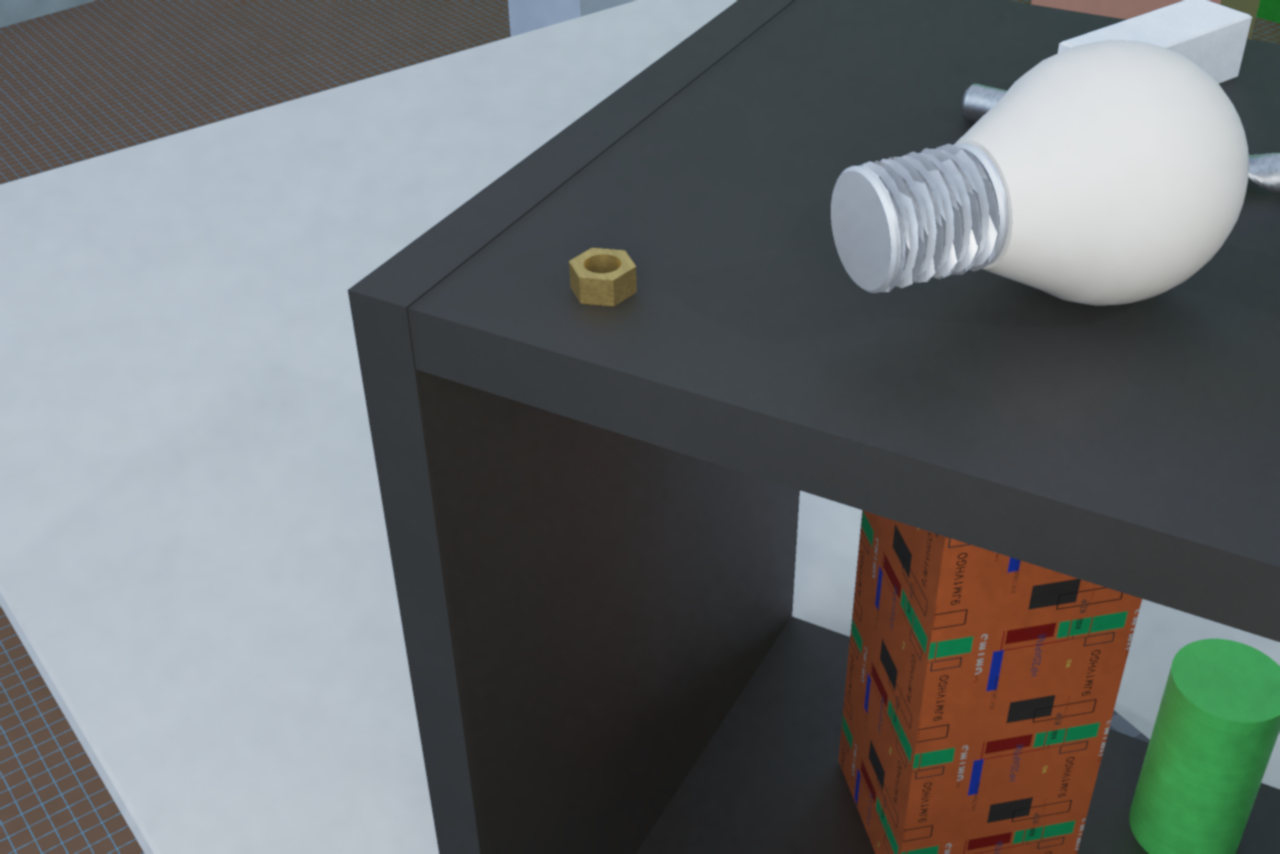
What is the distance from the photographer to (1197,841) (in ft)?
1.73

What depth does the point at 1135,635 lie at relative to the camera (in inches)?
25.98

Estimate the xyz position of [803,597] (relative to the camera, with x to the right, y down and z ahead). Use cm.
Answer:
(7.7, 8.1, 68.4)

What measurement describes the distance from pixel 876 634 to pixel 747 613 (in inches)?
3.63

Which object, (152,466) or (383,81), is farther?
(383,81)

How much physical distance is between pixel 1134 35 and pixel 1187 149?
12.3 cm

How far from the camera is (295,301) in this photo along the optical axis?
35.79 inches

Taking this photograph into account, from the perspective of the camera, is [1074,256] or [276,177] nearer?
[1074,256]

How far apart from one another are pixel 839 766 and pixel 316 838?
0.21 metres

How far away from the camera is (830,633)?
0.64 meters

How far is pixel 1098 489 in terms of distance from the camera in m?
0.26

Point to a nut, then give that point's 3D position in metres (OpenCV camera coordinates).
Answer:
(602, 277), at (-0.008, -0.032, 0.308)

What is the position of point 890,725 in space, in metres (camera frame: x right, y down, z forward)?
(0.088, 0.104, 0.505)

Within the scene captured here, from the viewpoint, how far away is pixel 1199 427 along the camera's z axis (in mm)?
273

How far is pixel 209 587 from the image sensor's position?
0.70 meters

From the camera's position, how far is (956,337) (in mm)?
299

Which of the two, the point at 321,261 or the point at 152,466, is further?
the point at 321,261

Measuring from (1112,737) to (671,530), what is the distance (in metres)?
0.23
